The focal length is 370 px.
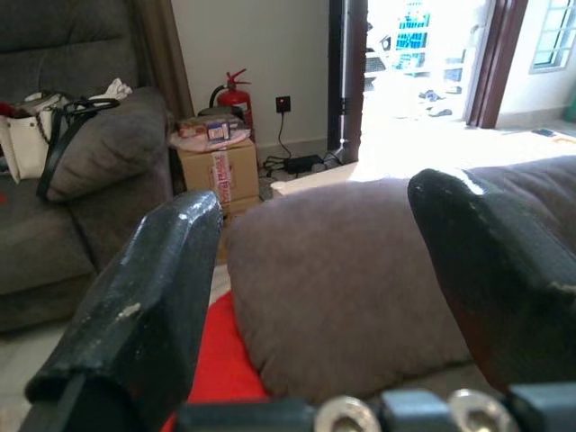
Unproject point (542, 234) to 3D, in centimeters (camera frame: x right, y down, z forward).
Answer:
(4.6, 0.4, 6.4)

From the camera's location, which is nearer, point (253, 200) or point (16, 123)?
point (16, 123)

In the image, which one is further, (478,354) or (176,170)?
(176,170)

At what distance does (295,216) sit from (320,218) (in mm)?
32

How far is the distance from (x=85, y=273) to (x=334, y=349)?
0.80 metres

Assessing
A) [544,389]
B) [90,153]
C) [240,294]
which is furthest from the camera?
[90,153]

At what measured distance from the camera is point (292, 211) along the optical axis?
0.46 metres

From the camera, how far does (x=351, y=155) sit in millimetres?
1118

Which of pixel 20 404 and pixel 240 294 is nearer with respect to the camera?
pixel 240 294

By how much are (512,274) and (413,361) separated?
0.36m

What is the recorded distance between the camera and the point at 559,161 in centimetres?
59.5

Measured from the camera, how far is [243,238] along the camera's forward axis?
45.0cm

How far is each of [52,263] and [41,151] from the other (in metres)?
0.28

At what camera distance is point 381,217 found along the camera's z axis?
0.44 meters

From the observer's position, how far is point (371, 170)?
3.467ft

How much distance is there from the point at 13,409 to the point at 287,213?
0.90 m

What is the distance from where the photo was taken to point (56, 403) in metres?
0.05

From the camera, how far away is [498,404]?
0.05m

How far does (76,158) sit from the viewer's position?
2.595 feet

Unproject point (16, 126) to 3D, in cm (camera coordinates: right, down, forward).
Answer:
(-66.7, -21.7, 86.5)

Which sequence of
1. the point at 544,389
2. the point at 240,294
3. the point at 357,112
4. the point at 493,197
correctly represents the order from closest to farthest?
the point at 544,389
the point at 493,197
the point at 240,294
the point at 357,112

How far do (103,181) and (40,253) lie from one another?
0.24 metres

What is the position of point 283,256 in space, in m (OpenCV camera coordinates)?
(-0.005, 0.048, 0.406)
